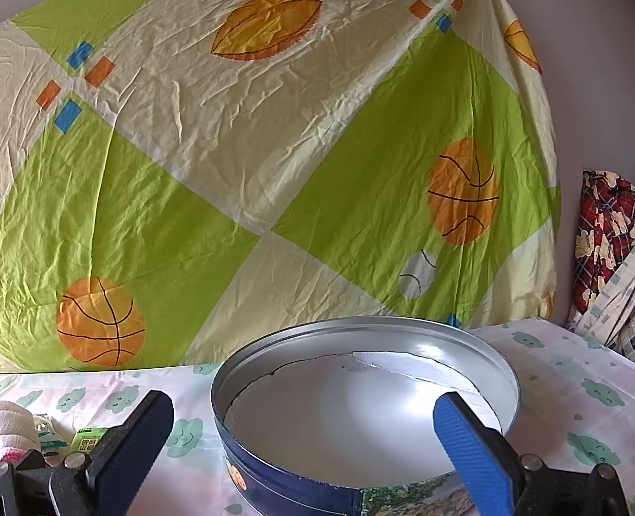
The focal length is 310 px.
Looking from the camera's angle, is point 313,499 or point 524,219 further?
point 524,219

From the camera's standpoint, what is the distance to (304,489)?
5.17 inches

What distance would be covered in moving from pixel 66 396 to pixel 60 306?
0.131 m

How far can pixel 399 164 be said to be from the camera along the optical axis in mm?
418

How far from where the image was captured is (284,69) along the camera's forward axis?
1.138 feet

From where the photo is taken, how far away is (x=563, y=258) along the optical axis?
506 mm

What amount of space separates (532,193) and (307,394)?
0.467 meters

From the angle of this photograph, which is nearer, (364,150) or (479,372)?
(479,372)

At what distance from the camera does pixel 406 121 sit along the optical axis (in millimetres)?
405

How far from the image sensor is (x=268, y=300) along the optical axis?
1.363 ft

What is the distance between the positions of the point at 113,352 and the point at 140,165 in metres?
0.264

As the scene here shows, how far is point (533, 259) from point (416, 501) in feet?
1.531

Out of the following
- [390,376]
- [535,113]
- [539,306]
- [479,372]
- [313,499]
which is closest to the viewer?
[313,499]

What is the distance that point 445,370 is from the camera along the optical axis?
0.327m

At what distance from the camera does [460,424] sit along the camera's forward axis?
8.6 centimetres

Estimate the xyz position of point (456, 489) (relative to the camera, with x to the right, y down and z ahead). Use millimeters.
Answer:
(80, 124, 125)

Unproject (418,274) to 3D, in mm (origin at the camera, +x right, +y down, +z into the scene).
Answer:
(148, 22, 442)

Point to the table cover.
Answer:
(580, 411)

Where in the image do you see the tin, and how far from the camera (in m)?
(300,502), 0.135 m
